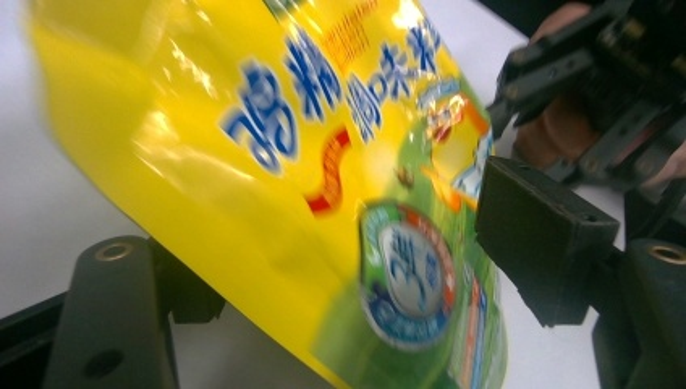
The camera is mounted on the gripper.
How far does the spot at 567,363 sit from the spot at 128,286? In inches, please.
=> That's roughly 7.7 in.
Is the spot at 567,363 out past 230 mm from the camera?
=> no
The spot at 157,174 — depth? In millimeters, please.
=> Depth: 71 mm.
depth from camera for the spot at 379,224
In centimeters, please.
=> 10.1 cm from the camera.
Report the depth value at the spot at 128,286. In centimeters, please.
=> That's 6.5 cm.
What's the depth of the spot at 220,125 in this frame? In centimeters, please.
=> Looks like 8.2 cm.
